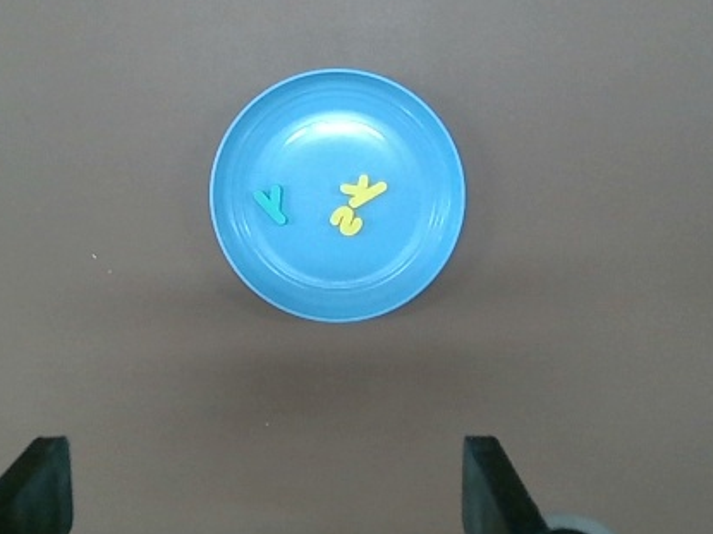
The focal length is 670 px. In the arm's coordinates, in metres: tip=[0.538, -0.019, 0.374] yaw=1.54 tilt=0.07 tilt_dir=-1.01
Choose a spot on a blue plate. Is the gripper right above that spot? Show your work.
Blue plate: pixel (337, 191)
Spot straight below the gripper: (325, 217)
Offset right in the picture ≈ 0.009 m
Offset up in the picture ≈ 0.021 m
Picture right, in the arm's axes = (cos(yaw), sin(yaw)) = (cos(1.54), sin(1.54)) = (0.031, 1.000)
Picture up, in the arm's axes = (-sin(yaw), cos(yaw)) = (-1.000, 0.031)
Move = offset right × picture right + offset up × picture up = 0.009 × (0.031, 1.000) + 0.021 × (-1.000, 0.031) = (-0.021, 0.010) m
New position = tip + move = (0.538, -0.019) + (-0.021, 0.010) = (0.517, -0.009) m
Distance to move = √((-0.021)² + 0.010²) = 0.023 m
Lined up (within 0.02 m)? 0.023 ≥ 0.02, so no
